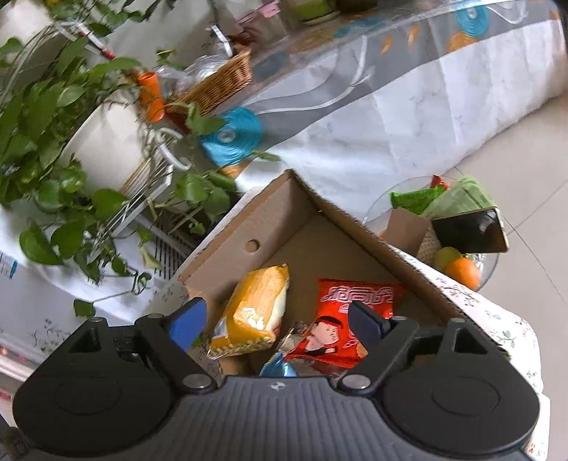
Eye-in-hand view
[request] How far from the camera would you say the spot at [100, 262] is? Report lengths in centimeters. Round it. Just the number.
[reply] 47
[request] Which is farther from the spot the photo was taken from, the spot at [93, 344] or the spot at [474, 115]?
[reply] spot at [474, 115]
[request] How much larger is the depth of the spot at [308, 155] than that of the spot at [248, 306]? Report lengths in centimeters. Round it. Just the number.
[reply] 24
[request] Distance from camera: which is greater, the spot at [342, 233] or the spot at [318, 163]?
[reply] spot at [318, 163]
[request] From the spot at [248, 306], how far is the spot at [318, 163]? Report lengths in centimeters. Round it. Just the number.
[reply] 34
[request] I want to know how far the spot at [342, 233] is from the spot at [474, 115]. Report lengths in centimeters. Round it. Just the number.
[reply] 52
